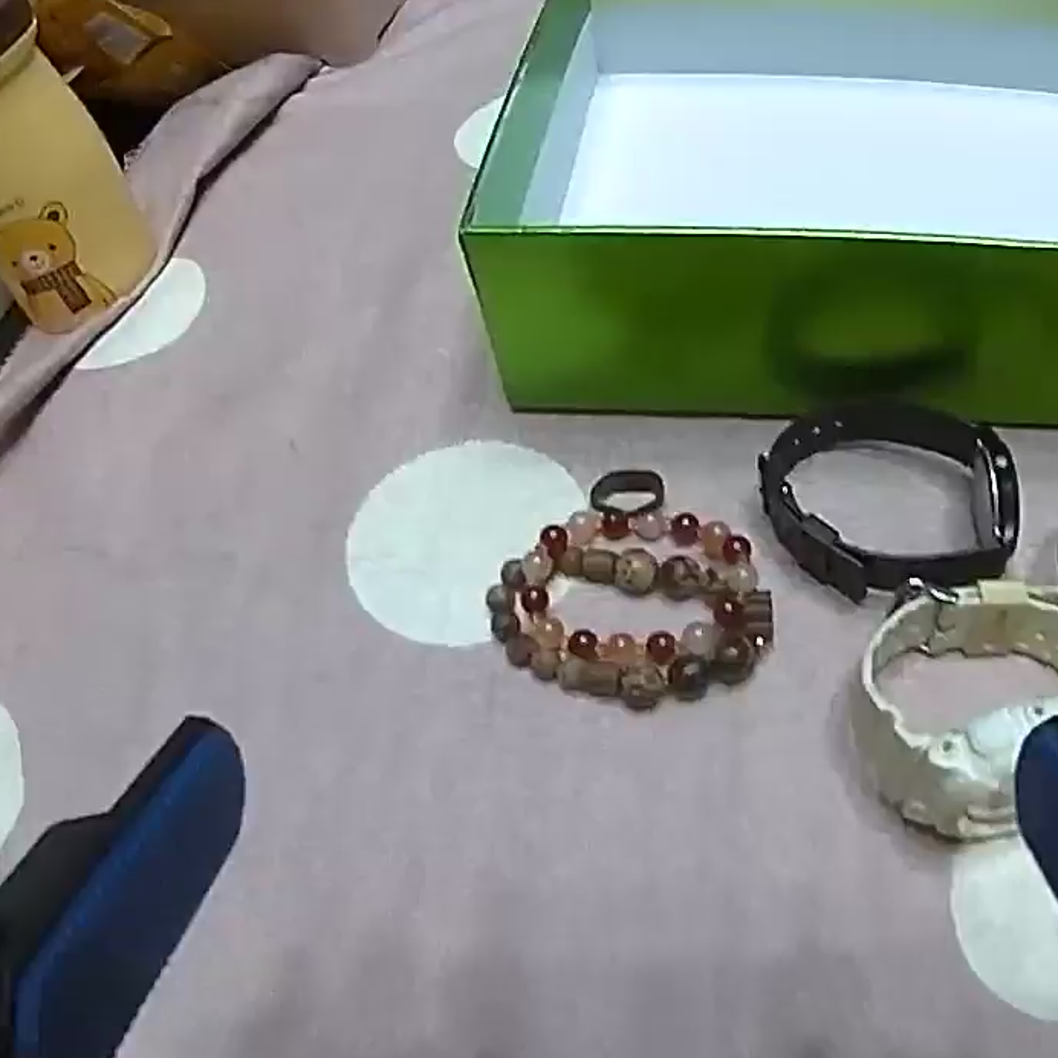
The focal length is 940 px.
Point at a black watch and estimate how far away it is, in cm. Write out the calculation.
Position in the image: (808, 537)
Edge pixels: (766, 518), (1016, 476)
Size in the image = √((1016 − 766)² + (518 − 476)²) = 254 px
Real size ≈ 6.7 cm
Distance = focal length × real size / size in the image = 940 × 6.7 / 254 = 24.8 cm
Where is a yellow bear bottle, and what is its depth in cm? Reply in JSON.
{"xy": [34, 178], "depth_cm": 29.6}
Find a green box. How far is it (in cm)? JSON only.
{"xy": [782, 172], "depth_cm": 35.4}
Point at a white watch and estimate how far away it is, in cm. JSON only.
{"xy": [951, 785], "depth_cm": 18.1}
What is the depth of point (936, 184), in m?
0.343
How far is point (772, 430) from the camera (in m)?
0.280
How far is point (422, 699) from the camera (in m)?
0.237
